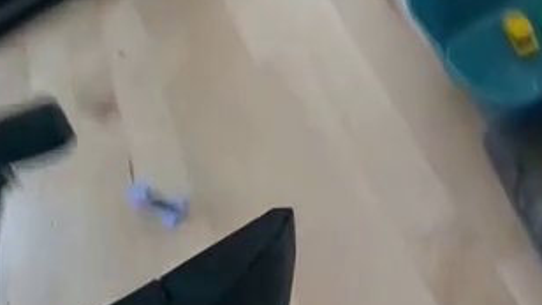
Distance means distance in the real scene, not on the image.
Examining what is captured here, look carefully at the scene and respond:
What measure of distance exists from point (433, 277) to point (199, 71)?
0.317 m

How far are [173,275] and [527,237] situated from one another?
354 millimetres

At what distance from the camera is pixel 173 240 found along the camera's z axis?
0.509 m

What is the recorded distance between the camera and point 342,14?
544 mm

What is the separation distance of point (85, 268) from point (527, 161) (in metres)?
0.383

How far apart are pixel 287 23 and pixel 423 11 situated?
174 millimetres

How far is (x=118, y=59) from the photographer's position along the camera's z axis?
65.1 cm

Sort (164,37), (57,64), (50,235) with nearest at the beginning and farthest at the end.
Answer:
1. (50,235)
2. (164,37)
3. (57,64)

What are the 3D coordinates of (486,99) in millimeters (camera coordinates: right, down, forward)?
(139, -34, 352)

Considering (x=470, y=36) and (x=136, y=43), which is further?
(x=136, y=43)

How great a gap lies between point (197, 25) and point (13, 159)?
0.302m

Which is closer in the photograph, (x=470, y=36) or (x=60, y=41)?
(x=470, y=36)

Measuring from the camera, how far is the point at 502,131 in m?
0.407

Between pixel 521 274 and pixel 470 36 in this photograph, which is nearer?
pixel 521 274

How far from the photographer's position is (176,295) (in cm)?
7.4

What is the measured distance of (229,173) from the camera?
51.5cm

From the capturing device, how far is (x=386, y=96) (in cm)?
48.1

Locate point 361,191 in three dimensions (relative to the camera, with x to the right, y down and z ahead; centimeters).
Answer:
(7.2, 3.1, 45.1)

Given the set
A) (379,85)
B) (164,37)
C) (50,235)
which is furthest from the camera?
(164,37)

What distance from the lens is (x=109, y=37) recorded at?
2.214ft

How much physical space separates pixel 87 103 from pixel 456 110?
38.8cm

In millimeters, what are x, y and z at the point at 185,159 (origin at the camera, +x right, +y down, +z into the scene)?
(-74, 6, 545)

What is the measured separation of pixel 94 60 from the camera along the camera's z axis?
0.668 m
